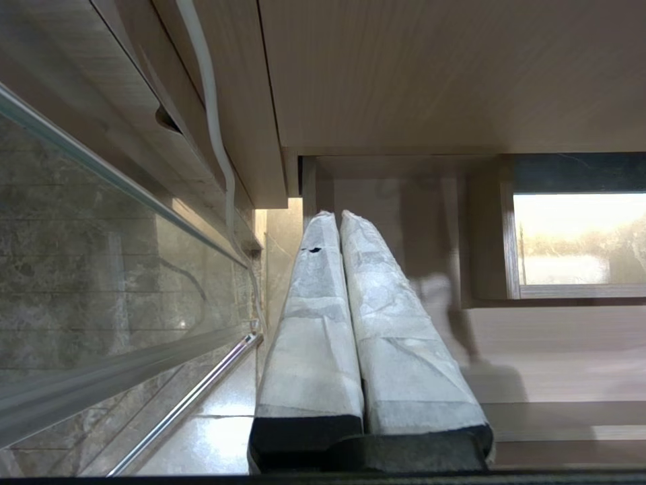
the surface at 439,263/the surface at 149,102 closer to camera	the surface at 149,102
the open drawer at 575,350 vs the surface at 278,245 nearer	the open drawer at 575,350
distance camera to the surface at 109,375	0.26 m
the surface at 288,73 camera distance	0.31 m
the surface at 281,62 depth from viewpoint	0.30 m
